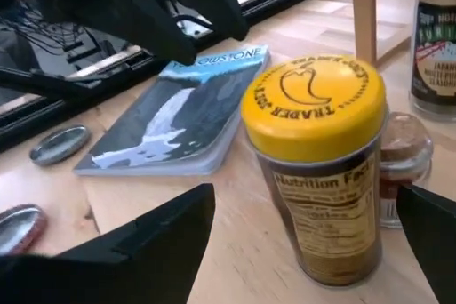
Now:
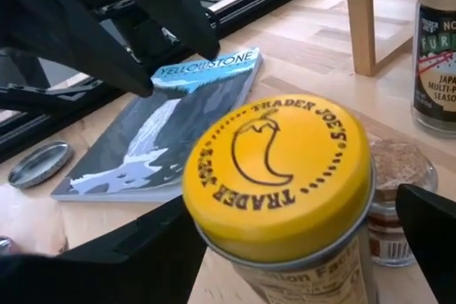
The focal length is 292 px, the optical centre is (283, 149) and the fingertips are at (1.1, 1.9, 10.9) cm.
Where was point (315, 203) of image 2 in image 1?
[349, 114]
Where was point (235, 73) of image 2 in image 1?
[245, 66]
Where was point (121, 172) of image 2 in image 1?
[141, 149]
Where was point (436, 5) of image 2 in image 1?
[432, 0]
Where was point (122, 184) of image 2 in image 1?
[143, 159]
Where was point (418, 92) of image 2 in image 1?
[415, 79]
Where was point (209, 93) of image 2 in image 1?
[221, 83]
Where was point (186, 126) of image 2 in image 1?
[201, 111]
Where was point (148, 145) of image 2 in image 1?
[165, 127]
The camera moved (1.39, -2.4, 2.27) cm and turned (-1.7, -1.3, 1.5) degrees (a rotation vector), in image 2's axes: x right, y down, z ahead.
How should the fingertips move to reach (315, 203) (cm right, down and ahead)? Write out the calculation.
Same point in image 1: (349, 114)
Lens distortion: small
Corrected for the turn = (349, 114) rotated by (1.7, 1.3, -1.5) degrees = (355, 103)
Disparity in y = 103 - 203 = -100 px
Pixels from centre = 103 - 149 = -46 px
Depth = (focal length × move down - pixels from centre × move ahead) / disparity = (292 × (-2.4) - (-46) × 2.27) / (-100) = (-700.8 - (-104.42)) / (-100) = -596.38 / (-100) = 6.0 cm
Right of the camera = (x - centre x) × depth / focal length = (315 - 283) × 6.0 / 292 = 0.7 cm
Down from the camera = (y - centre y) × depth / focal length = (203 - 149) × 6.0 / 292 = 1.1 cm
Offset = (right, down, depth) - fingertips = (0.7, 1.1, 6.0) - (1.1, 1.9, 10.9) = (-0.4, -0.8, -4.9) cm
If I closed now, would that point be between the fingertips? no
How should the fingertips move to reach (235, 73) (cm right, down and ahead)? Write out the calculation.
Same point in image 1: (245, 66)
Lens distortion: small
Corrected for the turn = (245, 66) rotated by (1.7, 1.3, -1.5) degrees = (249, 58)
Disparity in y = 58 - 73 = -15 px
Pixels from centre = 58 - 149 = -91 px
Depth = (focal length × move down - pixels from centre × move ahead) / disparity = (292 × (-2.4) - (-91) × 2.27) / (-15) = (-700.8 - (-206.57)) / (-15) = -494.23 / (-15) = 32.9 cm
Right of the camera = (x - centre x) × depth / focal length = (235 - 283) × 32.9 / 292 = -5.4 cm
Down from the camera = (y - centre y) × depth / focal length = (73 - 149) × 32.9 / 292 = -8.6 cm
Offset = (right, down, depth) - fingertips = (-5.4, -8.6, 32.9) - (1.1, 1.9, 10.9) = (-6.5, -10.5, 22.0) cm
If I closed now, would that point be between the fingertips? no
